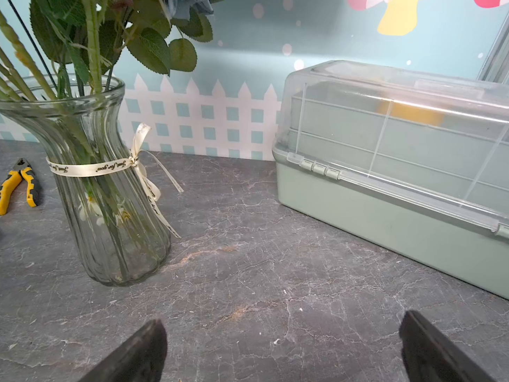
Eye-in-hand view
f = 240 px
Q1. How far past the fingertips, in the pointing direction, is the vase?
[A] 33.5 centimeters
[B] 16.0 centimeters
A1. B

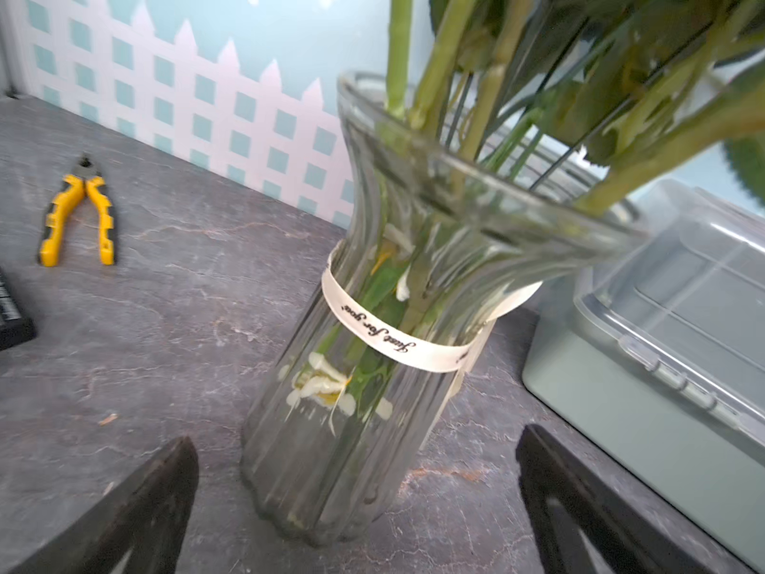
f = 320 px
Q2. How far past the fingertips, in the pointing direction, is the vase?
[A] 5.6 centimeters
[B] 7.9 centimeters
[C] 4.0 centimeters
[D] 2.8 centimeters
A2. C

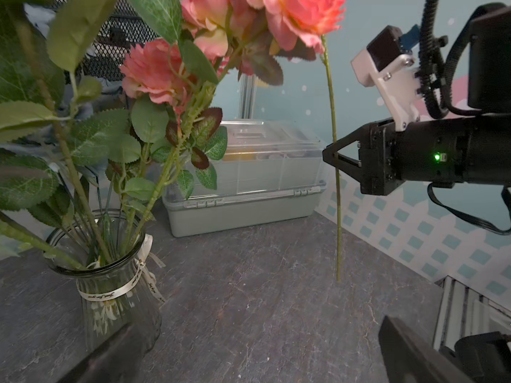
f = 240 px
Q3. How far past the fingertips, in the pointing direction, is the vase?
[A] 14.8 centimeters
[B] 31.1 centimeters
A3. A

